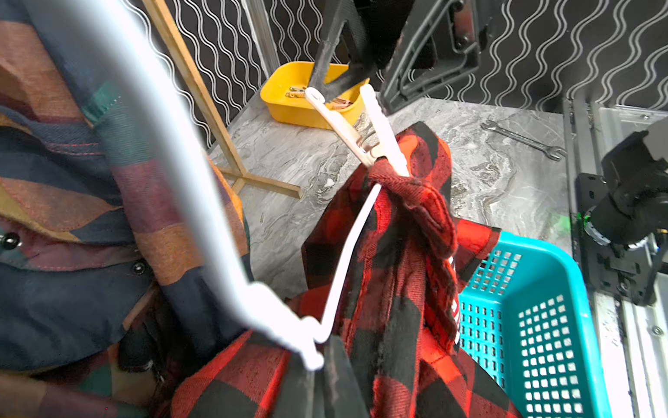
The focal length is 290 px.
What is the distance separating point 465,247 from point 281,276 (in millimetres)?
277

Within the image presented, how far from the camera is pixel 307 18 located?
0.697 meters

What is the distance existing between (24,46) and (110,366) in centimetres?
33.1

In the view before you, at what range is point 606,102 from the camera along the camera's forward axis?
58.8cm

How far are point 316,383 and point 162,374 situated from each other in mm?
363

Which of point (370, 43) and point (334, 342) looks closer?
point (334, 342)

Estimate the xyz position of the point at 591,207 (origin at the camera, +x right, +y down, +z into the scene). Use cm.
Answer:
(40.1, -0.4, 46.9)

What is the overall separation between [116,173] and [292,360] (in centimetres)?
17.1

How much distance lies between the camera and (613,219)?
0.411m

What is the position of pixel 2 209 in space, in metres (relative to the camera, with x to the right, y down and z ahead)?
(-0.234, 0.000, 0.196)

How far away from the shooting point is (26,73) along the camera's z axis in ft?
0.469

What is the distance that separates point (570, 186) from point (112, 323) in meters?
0.664

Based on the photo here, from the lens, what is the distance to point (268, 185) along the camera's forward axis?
1.885ft

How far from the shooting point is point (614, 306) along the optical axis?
402 mm

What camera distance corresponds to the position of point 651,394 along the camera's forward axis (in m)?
0.351

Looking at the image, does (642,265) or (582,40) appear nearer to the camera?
(642,265)

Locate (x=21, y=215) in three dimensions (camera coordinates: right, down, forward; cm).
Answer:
(-22.9, 0.4, 20.4)

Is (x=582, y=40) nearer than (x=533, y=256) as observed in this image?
No

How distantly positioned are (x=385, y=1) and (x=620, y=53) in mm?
599

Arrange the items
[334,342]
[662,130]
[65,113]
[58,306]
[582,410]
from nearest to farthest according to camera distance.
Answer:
[334,342]
[65,113]
[58,306]
[582,410]
[662,130]

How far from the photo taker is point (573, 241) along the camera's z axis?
45.9cm

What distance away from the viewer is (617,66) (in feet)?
1.758

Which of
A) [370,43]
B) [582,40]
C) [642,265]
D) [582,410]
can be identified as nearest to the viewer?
[370,43]
